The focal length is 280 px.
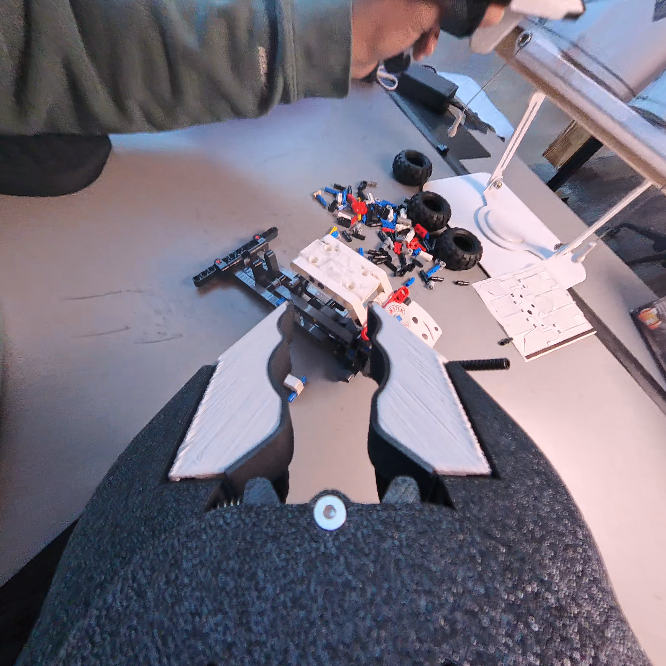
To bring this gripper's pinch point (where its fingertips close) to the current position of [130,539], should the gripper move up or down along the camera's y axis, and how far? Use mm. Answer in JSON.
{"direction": "down", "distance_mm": 52}

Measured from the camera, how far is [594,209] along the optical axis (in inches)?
76.18

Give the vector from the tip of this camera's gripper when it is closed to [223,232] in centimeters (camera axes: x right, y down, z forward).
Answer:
(-11.5, -9.0, 14.0)

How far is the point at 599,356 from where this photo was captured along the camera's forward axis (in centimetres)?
32.9

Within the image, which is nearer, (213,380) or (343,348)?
(213,380)

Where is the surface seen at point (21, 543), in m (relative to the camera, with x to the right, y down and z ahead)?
(-0.179, 0.121, 0.160)

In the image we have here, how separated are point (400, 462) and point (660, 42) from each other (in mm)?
371

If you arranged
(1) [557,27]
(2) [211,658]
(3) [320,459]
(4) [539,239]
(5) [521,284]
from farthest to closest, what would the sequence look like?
(4) [539,239], (5) [521,284], (1) [557,27], (3) [320,459], (2) [211,658]

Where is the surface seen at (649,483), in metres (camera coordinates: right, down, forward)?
(0.302, 0.143, 0.266)

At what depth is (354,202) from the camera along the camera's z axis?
0.342 metres

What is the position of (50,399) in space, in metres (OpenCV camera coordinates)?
(-0.196, 0.046, 0.194)

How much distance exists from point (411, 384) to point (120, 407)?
0.215 m

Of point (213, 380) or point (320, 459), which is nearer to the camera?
point (213, 380)

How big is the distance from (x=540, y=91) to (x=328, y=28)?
0.701 feet

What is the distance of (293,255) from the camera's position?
30.0 centimetres

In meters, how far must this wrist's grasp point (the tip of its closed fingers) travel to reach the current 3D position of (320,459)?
0.128

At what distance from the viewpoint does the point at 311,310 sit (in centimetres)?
22.2

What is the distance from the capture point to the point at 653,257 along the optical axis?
1612mm

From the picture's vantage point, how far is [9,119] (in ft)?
0.742

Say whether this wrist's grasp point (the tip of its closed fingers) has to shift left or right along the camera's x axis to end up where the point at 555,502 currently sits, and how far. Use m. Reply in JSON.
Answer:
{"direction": "right", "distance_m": 0.046}

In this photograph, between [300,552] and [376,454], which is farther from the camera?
[376,454]

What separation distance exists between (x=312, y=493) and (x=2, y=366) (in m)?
0.237

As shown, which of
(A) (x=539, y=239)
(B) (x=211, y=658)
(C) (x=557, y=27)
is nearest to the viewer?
(B) (x=211, y=658)

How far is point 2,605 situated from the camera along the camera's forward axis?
0.447 feet

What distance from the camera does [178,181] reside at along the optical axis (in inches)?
12.24

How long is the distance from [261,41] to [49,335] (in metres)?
0.295
